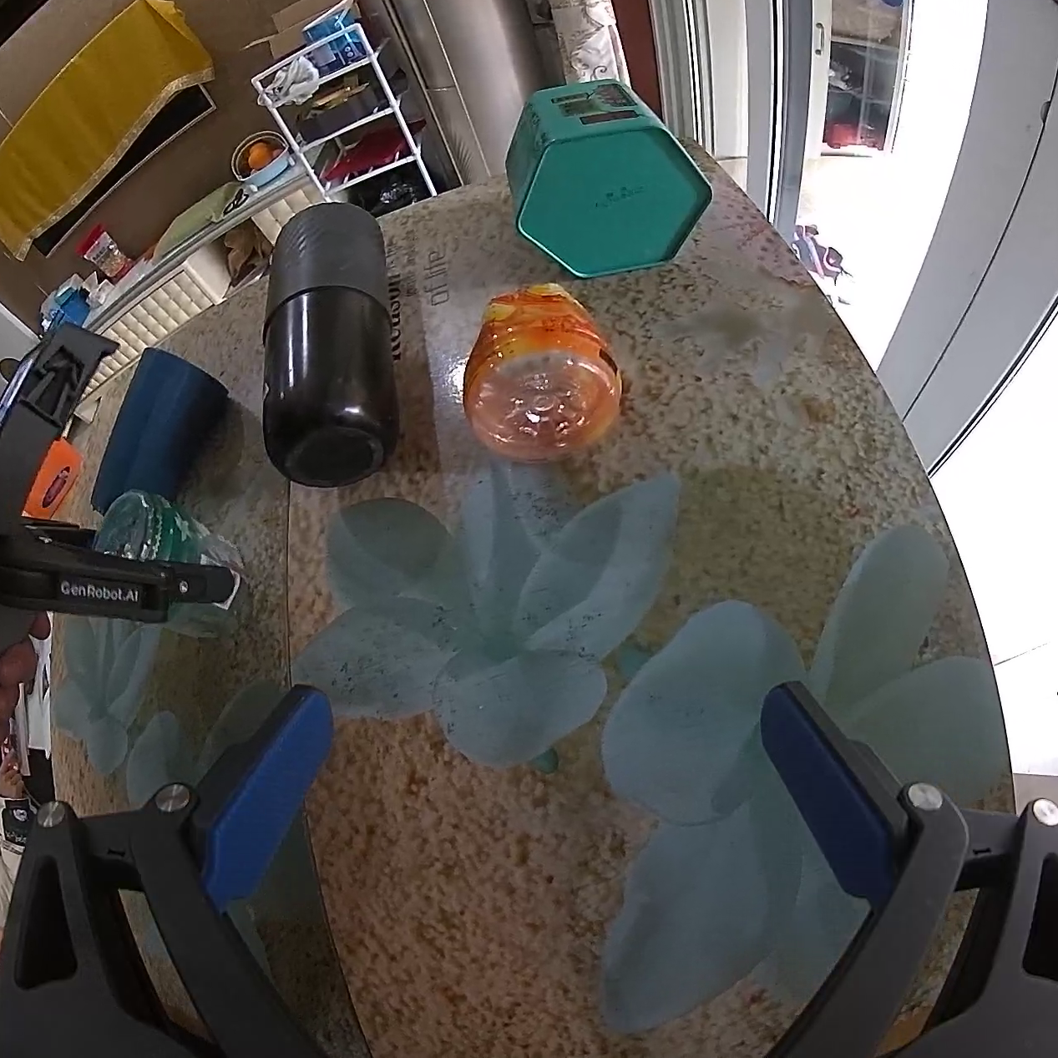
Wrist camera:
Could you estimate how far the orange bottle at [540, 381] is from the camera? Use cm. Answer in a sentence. The orange bottle at [540, 381] appears at a camera distance of 19.0 cm.
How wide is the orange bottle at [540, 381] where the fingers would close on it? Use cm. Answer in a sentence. The width across the orange bottle at [540, 381] works out to 6.1 cm.
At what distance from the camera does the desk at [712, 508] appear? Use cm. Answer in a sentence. The depth of the desk at [712, 508] is 21.3 cm.
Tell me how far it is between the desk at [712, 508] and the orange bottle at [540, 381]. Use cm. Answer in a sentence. The distance of the desk at [712, 508] from the orange bottle at [540, 381] is about 9.0 cm.
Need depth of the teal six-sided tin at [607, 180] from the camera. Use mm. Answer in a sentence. Relative to the camera, the teal six-sided tin at [607, 180] sits at a depth of 210 mm.
